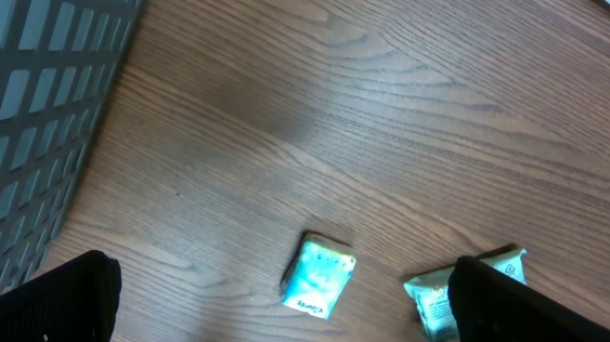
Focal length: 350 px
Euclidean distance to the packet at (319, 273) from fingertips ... 26.0 cm
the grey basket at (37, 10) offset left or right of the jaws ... Left: 11.1 cm
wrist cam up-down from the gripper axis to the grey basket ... Up: 5.9 cm
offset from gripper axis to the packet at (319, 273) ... Right: 3.6 cm, down: 18.5 cm
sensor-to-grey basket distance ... 15.8 cm
